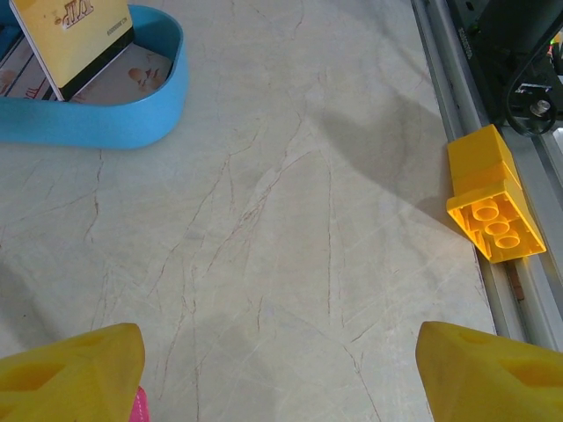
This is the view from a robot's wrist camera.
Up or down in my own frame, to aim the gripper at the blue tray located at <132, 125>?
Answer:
Move up.
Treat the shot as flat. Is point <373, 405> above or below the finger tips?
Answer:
Point <373, 405> appears below the finger tips in the shot.
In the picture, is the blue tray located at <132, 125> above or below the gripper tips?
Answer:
The blue tray located at <132, 125> appears above the gripper tips in the picture.
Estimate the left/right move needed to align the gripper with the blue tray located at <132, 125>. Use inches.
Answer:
My estimate is 3 in left.
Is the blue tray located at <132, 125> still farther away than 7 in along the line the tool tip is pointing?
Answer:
no
